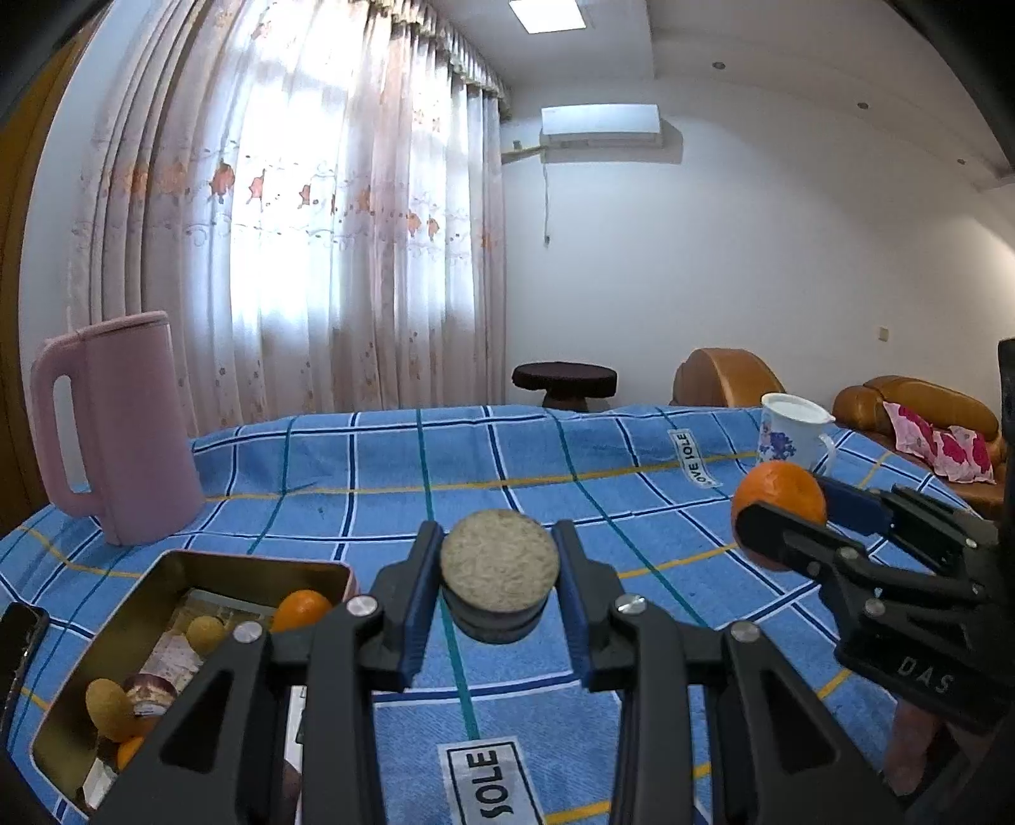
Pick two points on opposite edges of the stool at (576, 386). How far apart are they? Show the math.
Physical size ~ 58.0 cm
Edge pixels: (512, 379), (615, 391)
Apparent size = sqrt((615 - 512)**2 + (391 - 379)**2) = 104 px
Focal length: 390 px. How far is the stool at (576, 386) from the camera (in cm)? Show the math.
Depth = focal length * physical size / apparent size = 390 * 58.0 / 104 = 217.5 cm
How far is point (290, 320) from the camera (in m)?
1.076
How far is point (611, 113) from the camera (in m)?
1.761
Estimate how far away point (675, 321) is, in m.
2.229
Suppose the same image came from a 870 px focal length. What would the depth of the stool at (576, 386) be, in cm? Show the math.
Depth = focal length * physical size / apparent size = 870 * 58.0 / 104 = 485.2 cm
